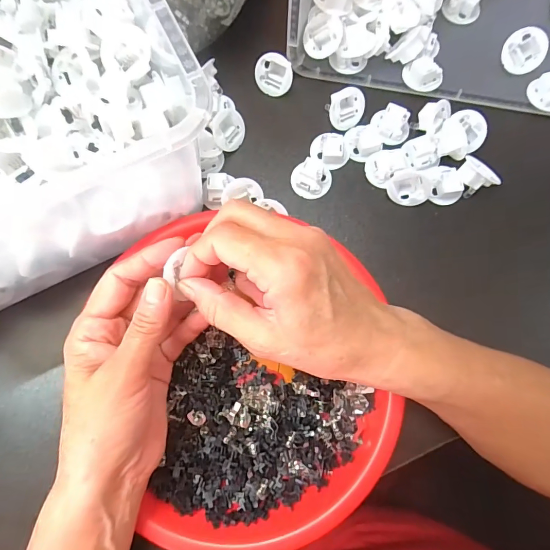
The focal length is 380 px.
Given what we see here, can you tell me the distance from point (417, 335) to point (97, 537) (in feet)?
0.683

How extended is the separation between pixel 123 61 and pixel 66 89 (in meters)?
0.041

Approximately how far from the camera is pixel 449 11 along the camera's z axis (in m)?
0.344

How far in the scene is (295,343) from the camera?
7.68 inches

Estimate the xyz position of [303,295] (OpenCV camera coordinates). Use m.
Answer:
(0.014, 0.010, 0.183)

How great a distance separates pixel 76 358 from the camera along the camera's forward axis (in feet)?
0.682

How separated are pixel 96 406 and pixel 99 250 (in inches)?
5.14

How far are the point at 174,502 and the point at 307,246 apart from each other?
198mm

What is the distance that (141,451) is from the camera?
0.681 ft

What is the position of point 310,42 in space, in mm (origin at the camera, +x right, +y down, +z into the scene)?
(30, -194, 317)

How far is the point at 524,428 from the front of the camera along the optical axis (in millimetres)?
224

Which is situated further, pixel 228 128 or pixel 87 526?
pixel 228 128

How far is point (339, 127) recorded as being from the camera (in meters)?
0.323

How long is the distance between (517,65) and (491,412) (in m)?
0.289

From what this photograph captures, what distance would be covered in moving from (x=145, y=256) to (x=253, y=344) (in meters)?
0.082

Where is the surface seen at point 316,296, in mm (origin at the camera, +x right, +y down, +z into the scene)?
(21, 11, 187)

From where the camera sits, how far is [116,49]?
0.247m

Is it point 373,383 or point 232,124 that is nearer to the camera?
point 373,383

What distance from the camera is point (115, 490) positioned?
0.203 meters

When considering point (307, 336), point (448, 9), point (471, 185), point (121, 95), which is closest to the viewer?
point (307, 336)

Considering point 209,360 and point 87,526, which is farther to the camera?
point 209,360

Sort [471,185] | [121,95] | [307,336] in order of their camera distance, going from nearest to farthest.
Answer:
1. [307,336]
2. [121,95]
3. [471,185]

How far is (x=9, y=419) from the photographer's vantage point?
28.2 cm
